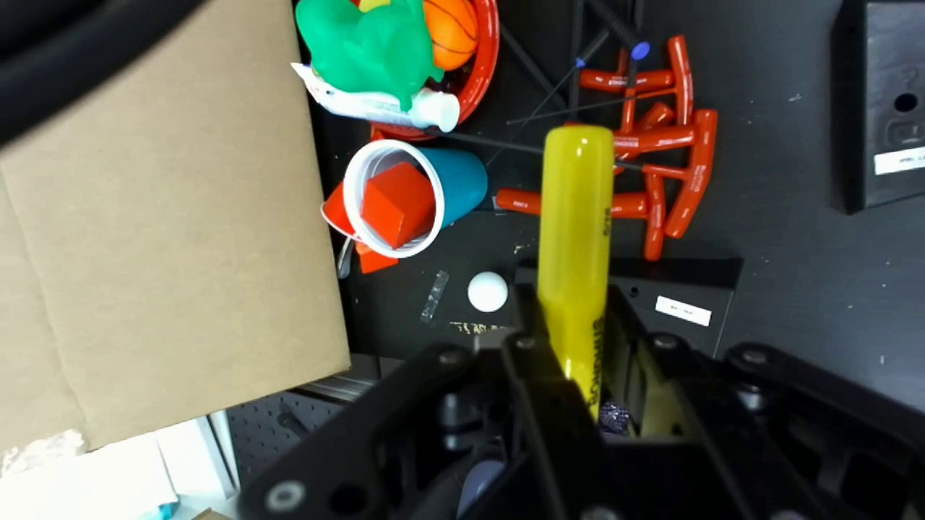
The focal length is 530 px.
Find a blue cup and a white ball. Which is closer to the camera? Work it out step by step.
Blue cup: pixel (463, 185), depth ≈ 47.5 cm
White ball: pixel (488, 291), depth ≈ 52.3 cm
Depths: 47.5 < 52.3
Closer: blue cup
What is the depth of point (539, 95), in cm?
47.7
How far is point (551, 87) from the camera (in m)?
0.458
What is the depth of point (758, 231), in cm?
42.3
